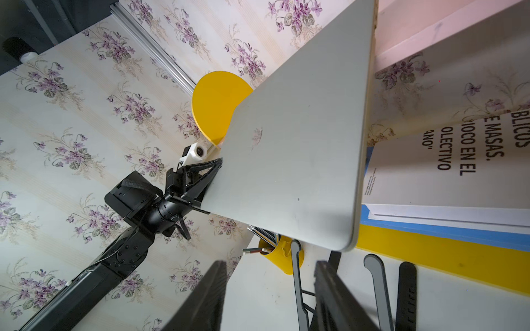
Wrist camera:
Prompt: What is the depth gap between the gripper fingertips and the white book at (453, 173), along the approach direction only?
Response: Something like 17.1 centimetres.

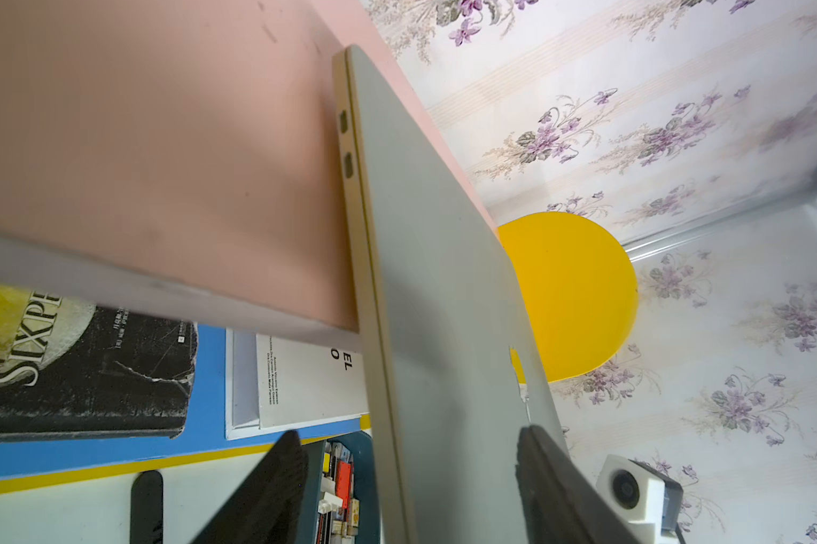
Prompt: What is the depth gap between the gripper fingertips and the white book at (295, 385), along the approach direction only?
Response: Something like 20.3 centimetres.

